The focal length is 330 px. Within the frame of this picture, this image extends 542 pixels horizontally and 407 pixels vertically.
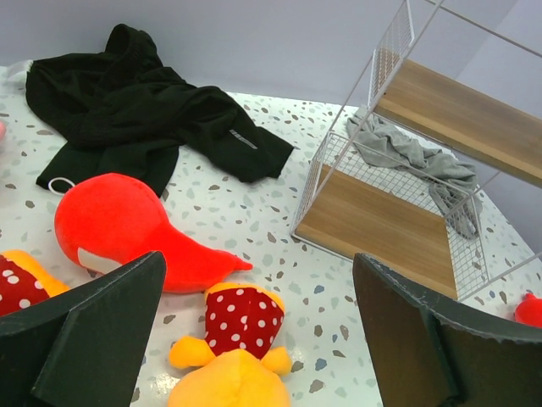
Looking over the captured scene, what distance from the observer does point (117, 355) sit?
0.337ft

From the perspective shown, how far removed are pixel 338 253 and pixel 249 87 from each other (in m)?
0.442

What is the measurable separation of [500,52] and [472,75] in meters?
0.078

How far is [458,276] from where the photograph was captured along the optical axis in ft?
1.925

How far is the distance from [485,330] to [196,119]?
559 mm

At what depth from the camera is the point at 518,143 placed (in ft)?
1.313

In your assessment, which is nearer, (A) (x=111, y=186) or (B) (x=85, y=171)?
(A) (x=111, y=186)

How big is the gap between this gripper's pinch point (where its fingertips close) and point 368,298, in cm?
5.0

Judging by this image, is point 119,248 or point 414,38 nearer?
point 414,38

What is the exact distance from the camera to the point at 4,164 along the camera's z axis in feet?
1.438

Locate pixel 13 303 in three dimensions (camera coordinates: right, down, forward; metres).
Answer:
(-0.232, 0.086, 0.287)

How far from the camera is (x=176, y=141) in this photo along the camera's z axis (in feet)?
1.809

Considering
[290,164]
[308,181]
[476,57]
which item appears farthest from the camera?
[476,57]

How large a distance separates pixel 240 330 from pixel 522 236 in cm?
75.5

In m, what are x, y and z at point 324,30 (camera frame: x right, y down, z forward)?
(0.104, -0.375, 0.702)

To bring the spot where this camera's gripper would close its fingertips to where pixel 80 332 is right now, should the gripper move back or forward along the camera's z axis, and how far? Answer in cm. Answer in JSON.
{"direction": "back", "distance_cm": 6.5}

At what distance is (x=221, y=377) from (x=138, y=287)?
0.213 m

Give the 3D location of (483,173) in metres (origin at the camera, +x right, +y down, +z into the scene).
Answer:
(0.548, -0.087, 0.863)

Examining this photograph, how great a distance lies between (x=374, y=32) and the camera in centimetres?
74.0

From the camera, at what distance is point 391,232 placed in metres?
0.585

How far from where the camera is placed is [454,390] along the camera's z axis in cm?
6.7

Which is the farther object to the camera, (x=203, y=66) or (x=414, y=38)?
(x=203, y=66)

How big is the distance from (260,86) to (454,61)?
0.548m

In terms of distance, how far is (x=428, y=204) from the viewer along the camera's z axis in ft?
2.278

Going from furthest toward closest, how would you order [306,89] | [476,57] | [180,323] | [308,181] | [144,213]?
[476,57]
[306,89]
[308,181]
[180,323]
[144,213]

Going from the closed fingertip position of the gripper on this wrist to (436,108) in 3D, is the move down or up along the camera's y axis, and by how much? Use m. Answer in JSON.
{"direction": "up", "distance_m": 0.140}

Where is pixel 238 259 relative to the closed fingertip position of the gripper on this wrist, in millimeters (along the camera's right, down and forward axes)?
(-42, 45, 286)
